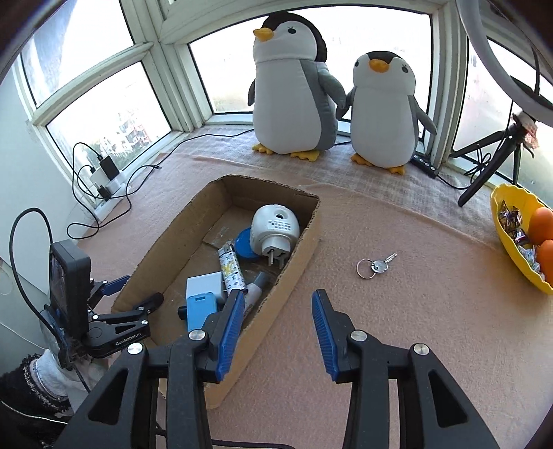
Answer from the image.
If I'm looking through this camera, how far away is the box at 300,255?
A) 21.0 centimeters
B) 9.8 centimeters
A
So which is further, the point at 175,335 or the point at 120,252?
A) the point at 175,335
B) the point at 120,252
B
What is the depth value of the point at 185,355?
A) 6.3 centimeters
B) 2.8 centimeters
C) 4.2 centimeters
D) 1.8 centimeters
A
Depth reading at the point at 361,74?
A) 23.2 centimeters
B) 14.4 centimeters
A
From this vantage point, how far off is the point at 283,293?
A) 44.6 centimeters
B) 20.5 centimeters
B
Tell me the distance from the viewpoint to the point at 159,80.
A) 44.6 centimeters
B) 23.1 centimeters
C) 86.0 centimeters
A
